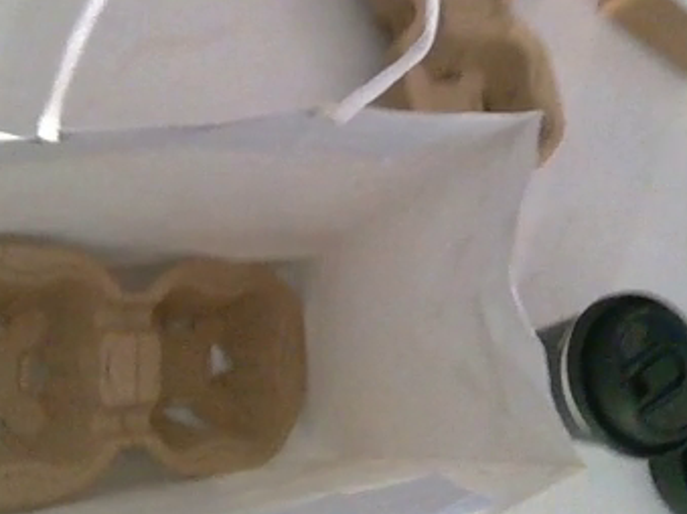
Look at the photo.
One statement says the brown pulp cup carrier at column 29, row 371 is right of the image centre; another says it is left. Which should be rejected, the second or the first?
the first
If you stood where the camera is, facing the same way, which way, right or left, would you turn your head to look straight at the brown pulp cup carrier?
left
